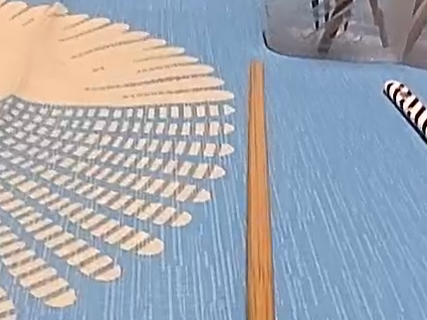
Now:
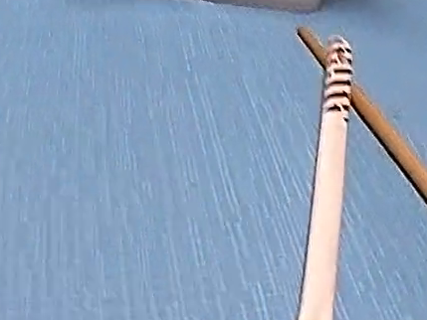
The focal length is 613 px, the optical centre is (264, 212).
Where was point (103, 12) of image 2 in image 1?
[341, 72]
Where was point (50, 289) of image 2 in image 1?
[397, 258]
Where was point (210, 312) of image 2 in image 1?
out of view
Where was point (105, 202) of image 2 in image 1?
[410, 203]
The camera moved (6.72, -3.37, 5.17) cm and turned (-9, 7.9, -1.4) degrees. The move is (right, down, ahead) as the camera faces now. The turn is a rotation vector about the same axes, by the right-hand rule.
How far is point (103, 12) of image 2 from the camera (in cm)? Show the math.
In image 1: (341, 72)
Lens distortion: too large to triangulate
Estimated depth ≈ 24.4 cm
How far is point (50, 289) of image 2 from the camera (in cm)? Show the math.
In image 1: (397, 258)
Lens distortion: too large to triangulate
Estimated depth ≈ 14.2 cm
